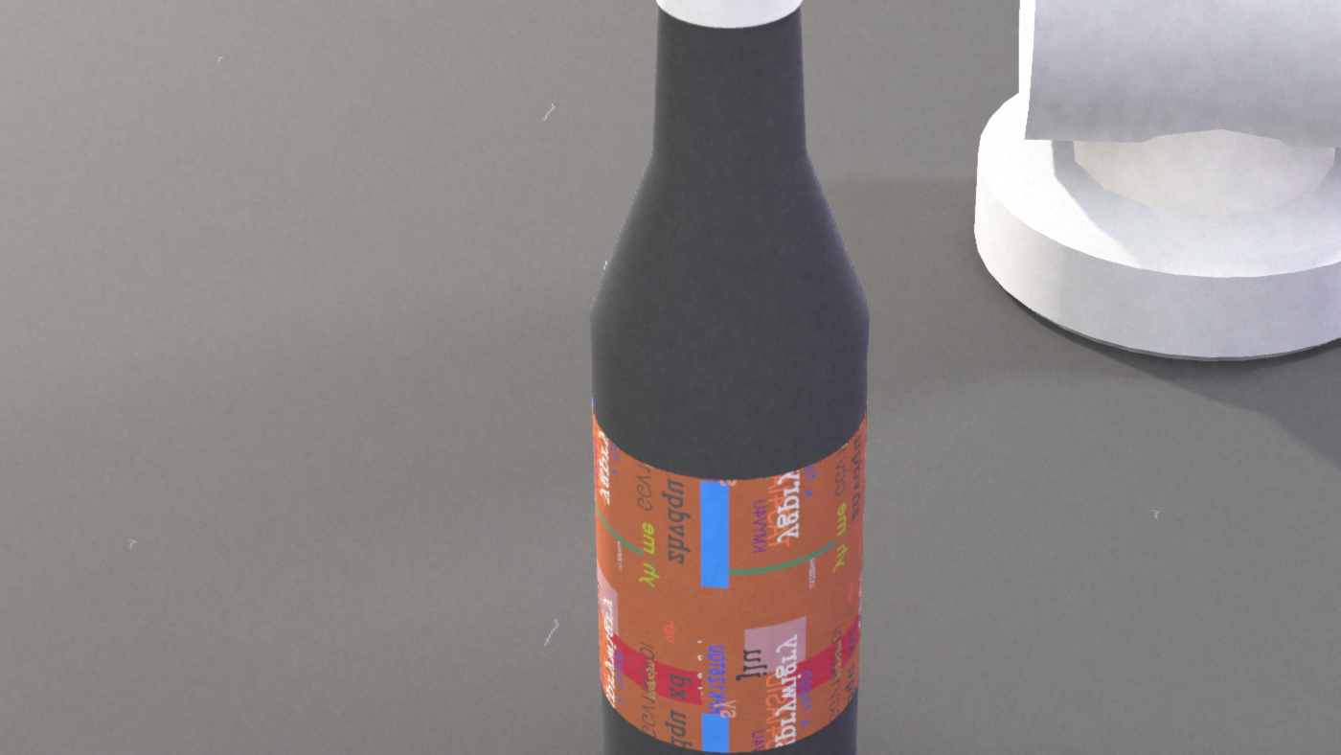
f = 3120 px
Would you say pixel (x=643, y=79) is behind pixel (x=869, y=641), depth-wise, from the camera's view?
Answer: yep
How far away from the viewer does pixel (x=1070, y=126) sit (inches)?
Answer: 35.0 inches
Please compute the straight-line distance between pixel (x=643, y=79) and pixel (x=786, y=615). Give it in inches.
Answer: 15.6 inches
